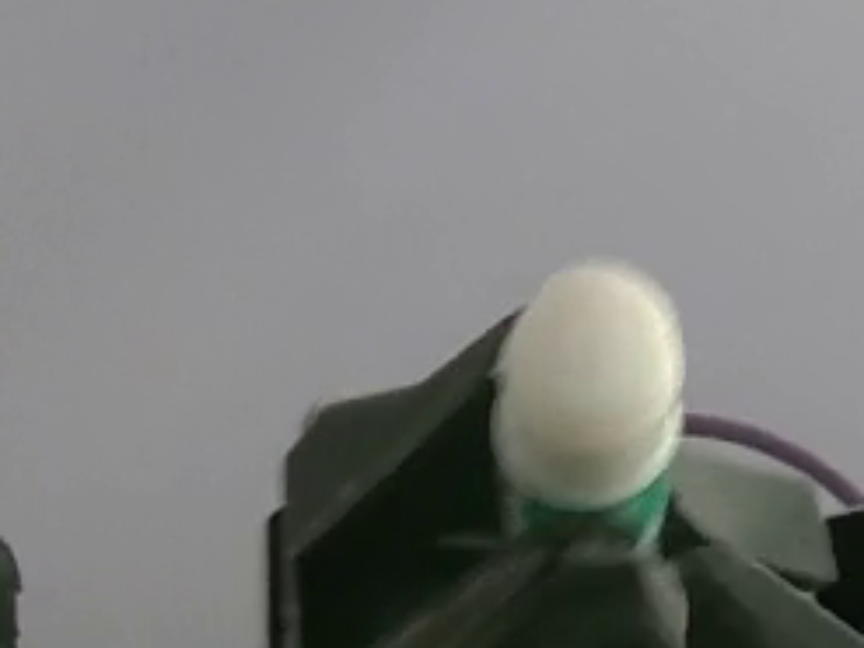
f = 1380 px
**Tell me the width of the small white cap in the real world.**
~2.1 cm.

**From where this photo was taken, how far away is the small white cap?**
~15.3 cm.

